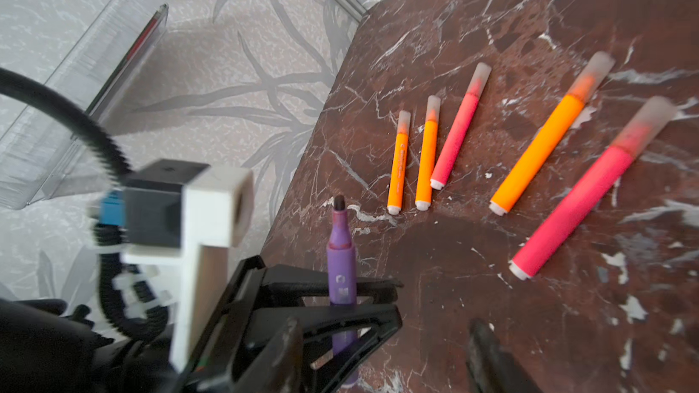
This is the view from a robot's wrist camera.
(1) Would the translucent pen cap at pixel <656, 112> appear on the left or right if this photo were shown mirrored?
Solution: left
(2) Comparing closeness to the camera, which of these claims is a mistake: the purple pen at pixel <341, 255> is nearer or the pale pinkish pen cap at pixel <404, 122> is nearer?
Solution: the pale pinkish pen cap is nearer
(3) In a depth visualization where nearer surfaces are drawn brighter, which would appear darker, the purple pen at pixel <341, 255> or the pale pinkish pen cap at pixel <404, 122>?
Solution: the pale pinkish pen cap
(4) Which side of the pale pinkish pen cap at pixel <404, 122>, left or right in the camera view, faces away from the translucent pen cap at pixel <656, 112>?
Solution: left
